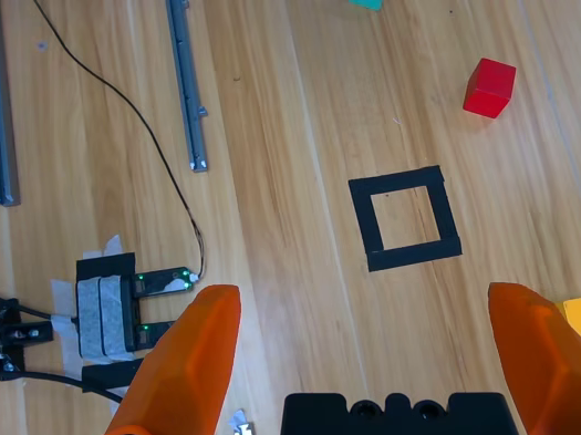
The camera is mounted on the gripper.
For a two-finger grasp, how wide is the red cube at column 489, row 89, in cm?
That'd be about 4.7 centimeters.
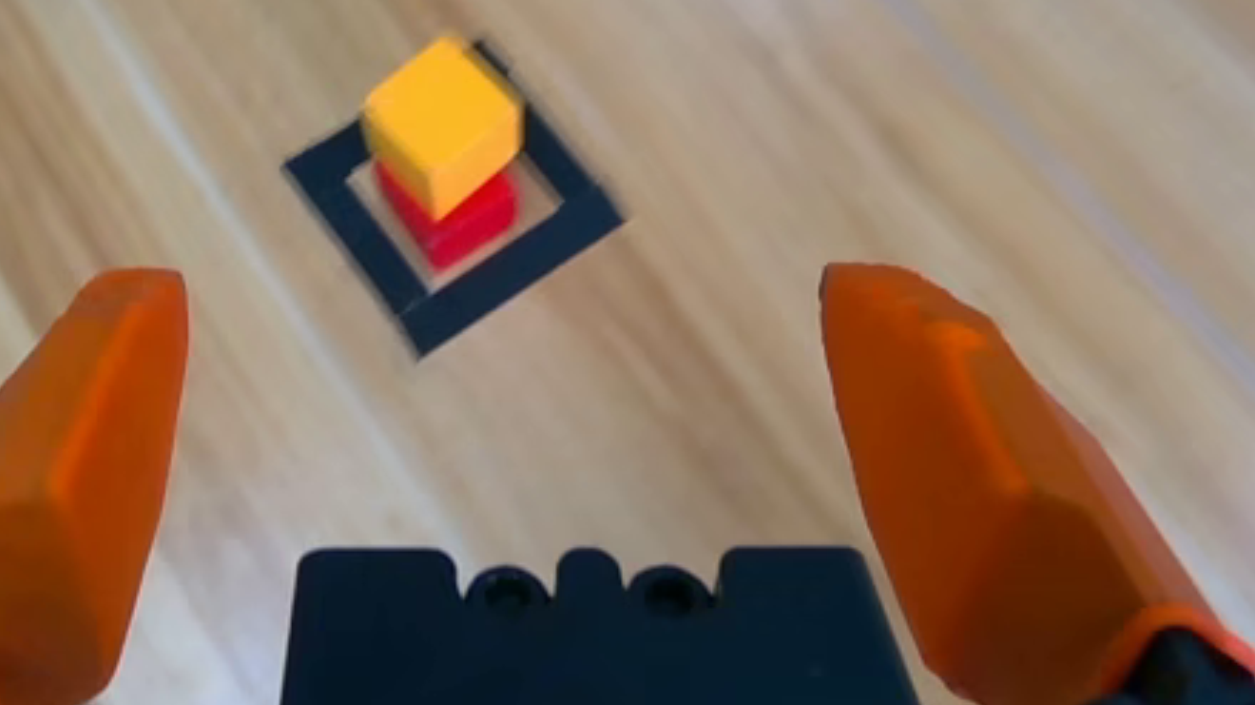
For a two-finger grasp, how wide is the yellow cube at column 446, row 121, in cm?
That'd be about 5.1 centimeters.
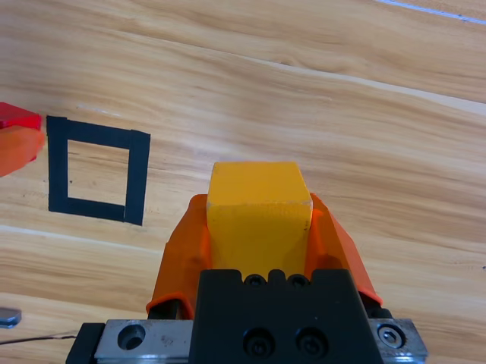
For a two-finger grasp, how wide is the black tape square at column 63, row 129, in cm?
That'd be about 10.1 centimeters.
